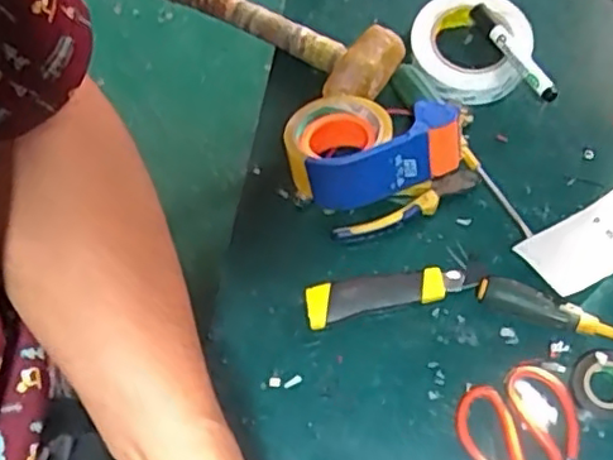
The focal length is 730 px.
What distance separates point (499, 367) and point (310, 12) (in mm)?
419

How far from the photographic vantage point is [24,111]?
1.144 ft

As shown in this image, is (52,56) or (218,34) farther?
(218,34)

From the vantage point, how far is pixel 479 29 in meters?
0.749

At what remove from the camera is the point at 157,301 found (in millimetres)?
386

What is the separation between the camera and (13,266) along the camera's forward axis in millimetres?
377

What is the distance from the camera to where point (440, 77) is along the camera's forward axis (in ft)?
2.399

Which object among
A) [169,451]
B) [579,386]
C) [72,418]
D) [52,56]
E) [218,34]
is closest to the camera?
[52,56]

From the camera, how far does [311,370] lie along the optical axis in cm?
63.5

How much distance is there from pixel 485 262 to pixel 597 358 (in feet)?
0.433

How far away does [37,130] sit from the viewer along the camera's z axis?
361 millimetres

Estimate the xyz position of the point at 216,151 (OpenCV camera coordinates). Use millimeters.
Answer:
(-176, -156, 1520)

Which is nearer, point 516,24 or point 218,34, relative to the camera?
point 516,24

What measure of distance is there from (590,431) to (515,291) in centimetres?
13.9

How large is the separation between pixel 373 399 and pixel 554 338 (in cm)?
17.2

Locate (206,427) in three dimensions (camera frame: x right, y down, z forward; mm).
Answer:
(-52, 105, 385)

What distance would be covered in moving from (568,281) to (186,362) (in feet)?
1.359

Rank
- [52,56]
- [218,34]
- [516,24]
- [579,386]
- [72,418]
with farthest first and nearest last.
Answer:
[218,34], [516,24], [579,386], [72,418], [52,56]

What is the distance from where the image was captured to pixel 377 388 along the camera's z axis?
2.038ft

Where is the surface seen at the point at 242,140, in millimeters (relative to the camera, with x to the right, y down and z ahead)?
(-123, -173, 1489)

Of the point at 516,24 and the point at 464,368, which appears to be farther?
the point at 516,24

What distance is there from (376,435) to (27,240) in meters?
0.350

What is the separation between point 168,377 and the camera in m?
0.383
